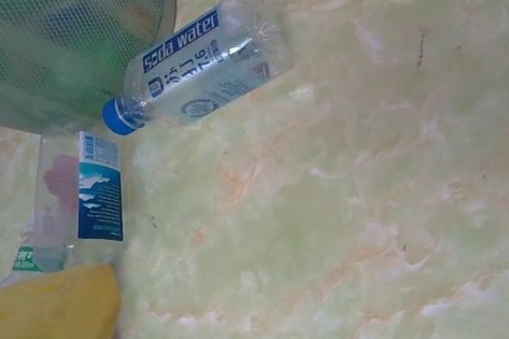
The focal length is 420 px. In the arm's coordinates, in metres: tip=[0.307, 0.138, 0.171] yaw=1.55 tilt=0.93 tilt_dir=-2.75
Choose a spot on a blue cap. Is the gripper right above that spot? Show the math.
Blue cap: at (113, 118)
Where the gripper would land: (469, 283)
Error right in the image ≈ -0.252 m
Error up in the image ≈ 0.133 m
Image right, in the arm's axes = (cos(yaw), sin(yaw)) = (cos(1.55), sin(1.55)) = (0.021, 1.000)
Image up, in the arm's axes = (-sin(yaw), cos(yaw)) = (-1.000, 0.021)
Move = error right × image right + error up × image up = -0.252 × (0.021, 1.000) + 0.133 × (-1.000, 0.021) = (-0.138, -0.249) m
New position = tip + move = (0.307, 0.138) + (-0.138, -0.249) = (0.169, -0.111) m
Distance to move = √((-0.138)² + (-0.249)²) = 0.285 m
Lined up (within 0.02 m)? 0.285 ≥ 0.02, so no
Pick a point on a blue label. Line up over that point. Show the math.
Blue label: at (98, 165)
Where the gripper would land: (469, 283)
Error right in the image ≈ -0.274 m
Error up in the image ≈ 0.098 m
Image right, in the arm's axes = (cos(yaw), sin(yaw)) = (cos(1.55), sin(1.55)) = (0.021, 1.000)
Image up, in the arm's axes = (-sin(yaw), cos(yaw)) = (-1.000, 0.021)
Move = error right × image right + error up × image up = -0.274 × (0.021, 1.000) + 0.098 × (-1.000, 0.021) = (-0.104, -0.272) m
New position = tip + move = (0.307, 0.138) + (-0.104, -0.272) = (0.203, -0.134) m
Distance to move = √((-0.104)² + (-0.272)²) = 0.291 m
Lined up to begin with (within 0.02 m)? 0.291 ≥ 0.02, so no
